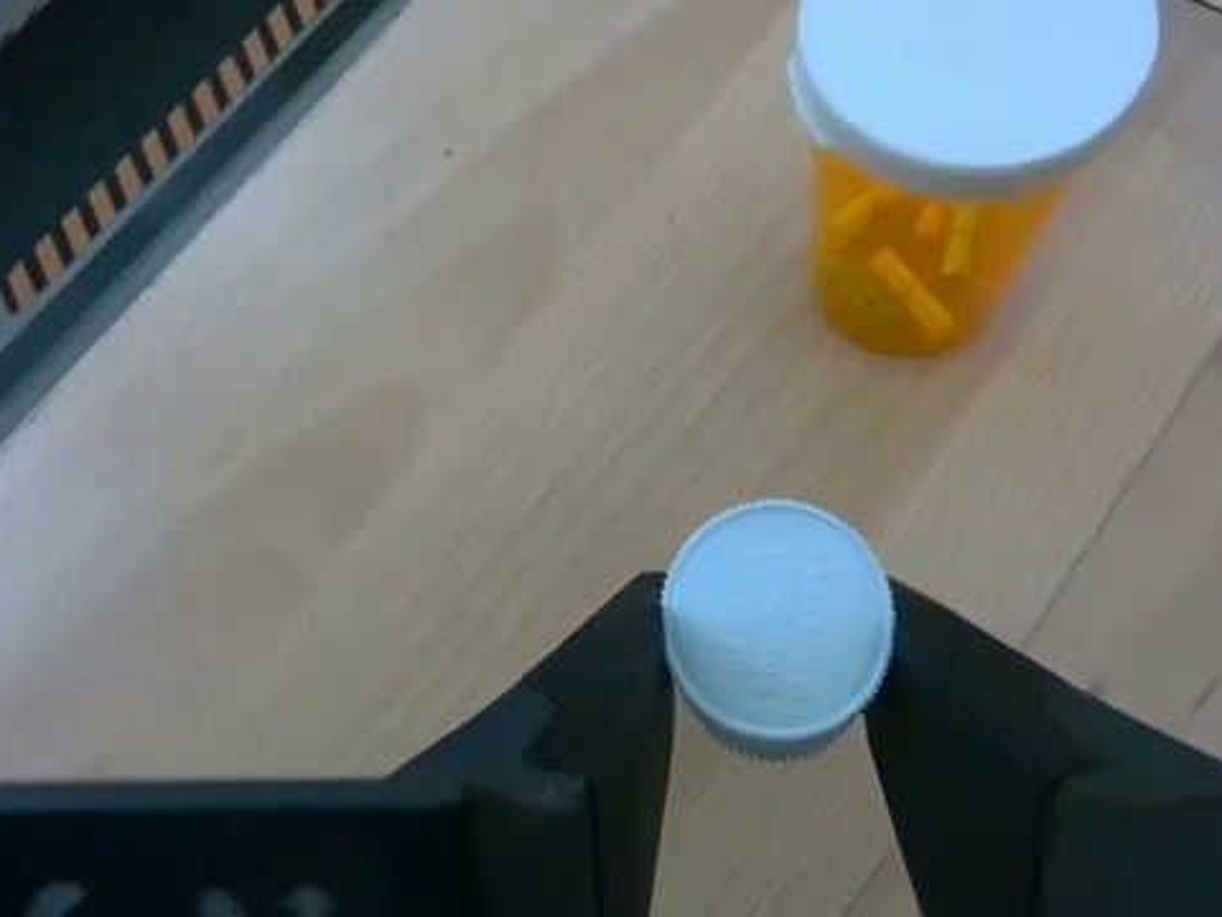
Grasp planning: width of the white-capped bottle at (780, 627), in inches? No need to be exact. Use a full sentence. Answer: A gripper closing on the white-capped bottle at (780, 627) needs an opening of about 1 in.
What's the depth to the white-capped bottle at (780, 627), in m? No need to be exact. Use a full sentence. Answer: The camera sees the white-capped bottle at (780, 627) at a depth of 0.09 m.
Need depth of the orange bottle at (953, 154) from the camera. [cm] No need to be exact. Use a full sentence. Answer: In this image, the depth of the orange bottle at (953, 154) is roughly 9 cm.
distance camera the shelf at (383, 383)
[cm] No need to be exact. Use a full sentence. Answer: From the lens, the shelf at (383, 383) is about 17 cm away.
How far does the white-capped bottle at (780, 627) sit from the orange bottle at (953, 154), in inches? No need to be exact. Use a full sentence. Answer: Measured in 3D, the distance from the orange bottle at (953, 154) to the white-capped bottle at (780, 627) is 2 in.
